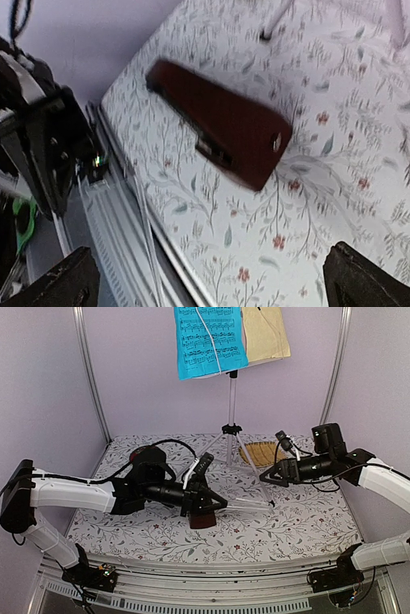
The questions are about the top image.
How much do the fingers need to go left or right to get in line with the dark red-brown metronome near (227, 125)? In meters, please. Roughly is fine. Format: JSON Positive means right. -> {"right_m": 0.02}
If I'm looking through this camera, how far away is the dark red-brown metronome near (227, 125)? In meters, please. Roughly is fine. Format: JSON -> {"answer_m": 0.28}
